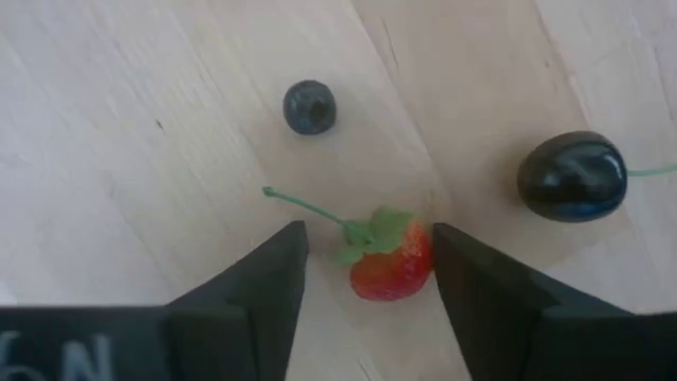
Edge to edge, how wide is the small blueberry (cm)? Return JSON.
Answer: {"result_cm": 1.5}
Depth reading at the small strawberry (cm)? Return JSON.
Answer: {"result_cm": 9.6}
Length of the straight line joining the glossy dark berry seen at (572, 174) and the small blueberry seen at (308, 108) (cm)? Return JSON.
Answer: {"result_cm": 7.1}
